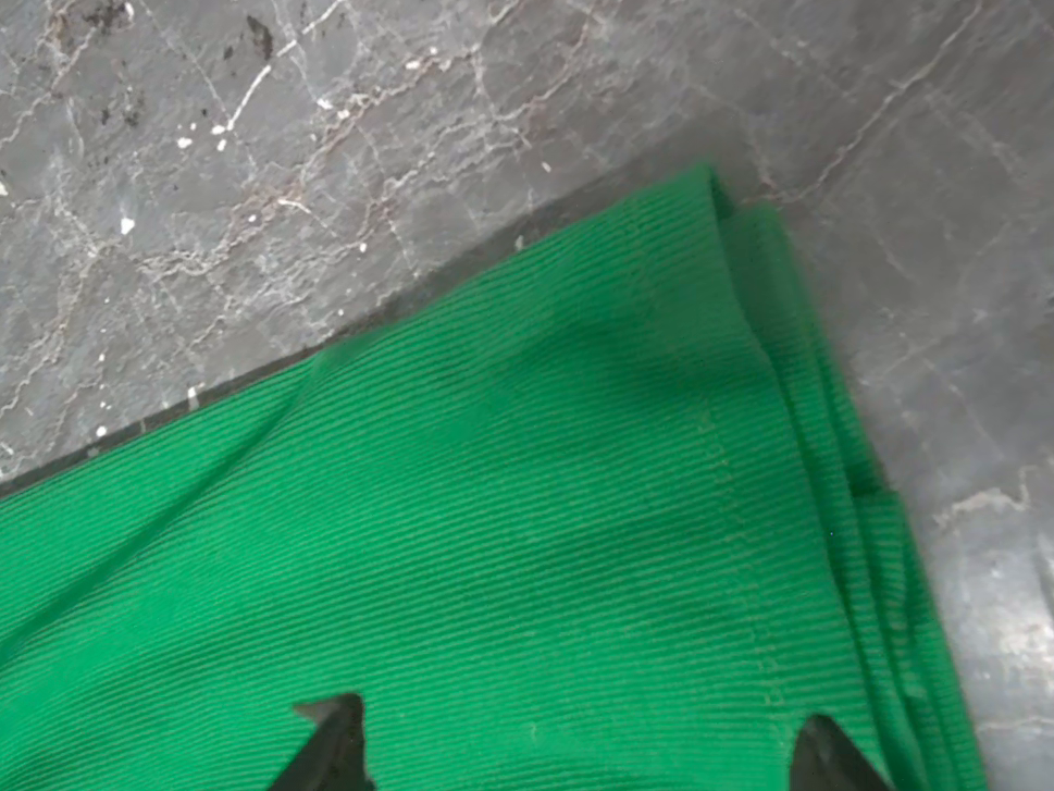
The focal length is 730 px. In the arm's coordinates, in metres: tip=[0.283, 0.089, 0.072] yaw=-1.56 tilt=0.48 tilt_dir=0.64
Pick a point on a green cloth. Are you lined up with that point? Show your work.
Green cloth: at (550, 520)
Spot straight below the gripper: (658, 579)
Offset right in the image ≈ -0.023 m
Offset up in the image ≈ 0.008 m
Image right, in the arm's axes = (cos(yaw), sin(yaw)) = (cos(-1.56), sin(-1.56)) = (0.011, -1.000)
Image up, in the arm's axes = (-sin(yaw), cos(yaw)) = (1.000, 0.011)
Move = offset right × image right + offset up × image up = -0.023 × (0.011, -1.000) + 0.008 × (1.000, 0.011) = (0.008, 0.023) m
New position = tip + move = (0.283, 0.089) + (0.008, 0.023) = (0.291, 0.112) m
Length of the move = √(0.008² + 0.023²) = 0.024 m
Lined up (within 0.02 m)? 0.024 ≥ 0.02, so no
